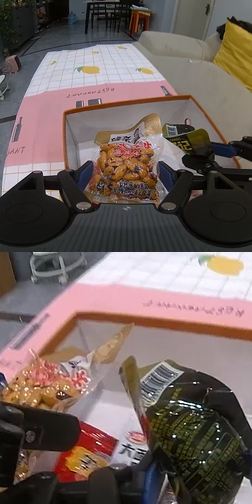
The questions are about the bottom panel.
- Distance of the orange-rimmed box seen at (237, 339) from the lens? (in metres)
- About 0.281 m
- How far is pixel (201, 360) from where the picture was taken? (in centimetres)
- About 31.4 cm
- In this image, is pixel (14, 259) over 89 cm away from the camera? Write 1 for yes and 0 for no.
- 1
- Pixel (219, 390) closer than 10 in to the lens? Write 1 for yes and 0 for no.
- 1
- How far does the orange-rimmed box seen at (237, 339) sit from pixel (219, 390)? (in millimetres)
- About 157 mm
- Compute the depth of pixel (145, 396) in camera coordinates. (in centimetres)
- About 14.4 cm
